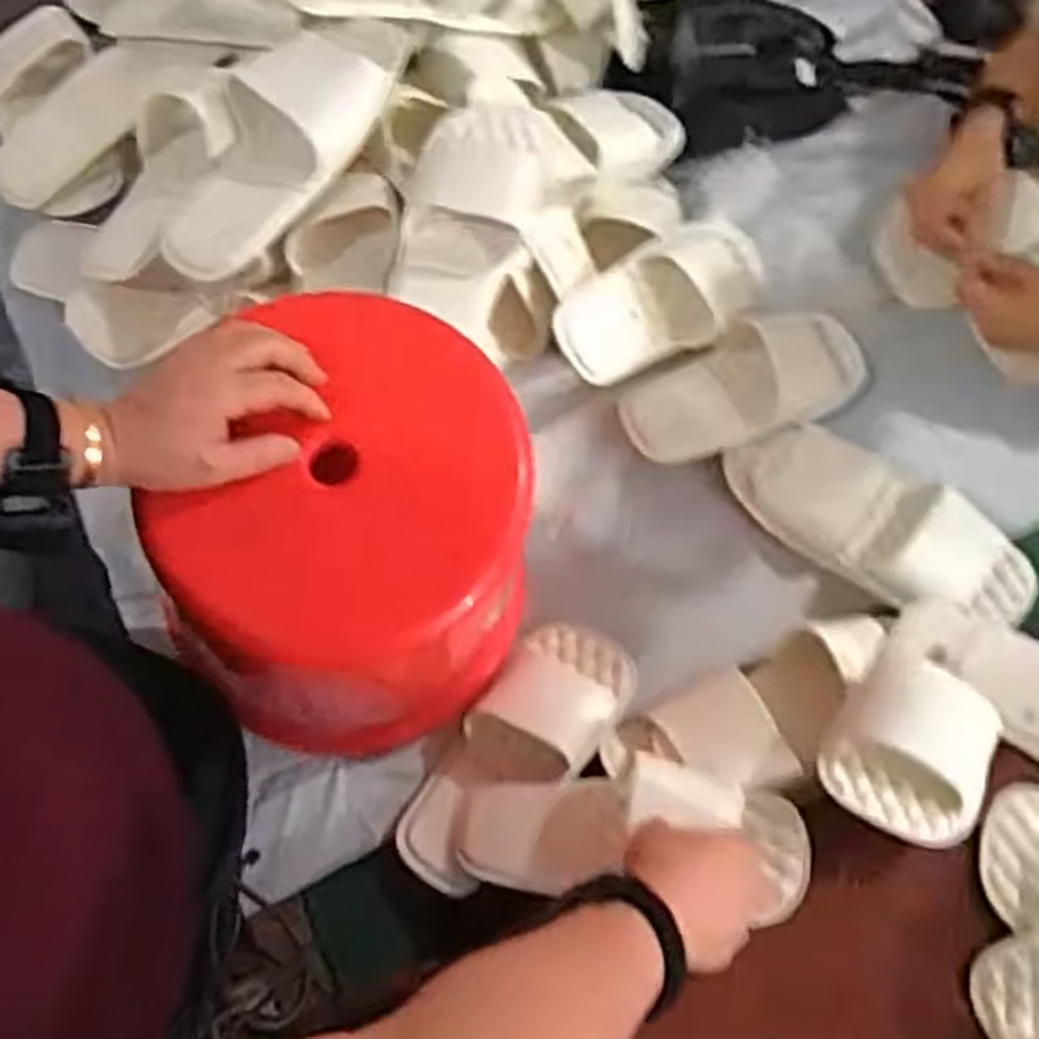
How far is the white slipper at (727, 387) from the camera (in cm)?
85.4
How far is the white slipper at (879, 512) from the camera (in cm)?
82.3
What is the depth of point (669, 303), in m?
0.836
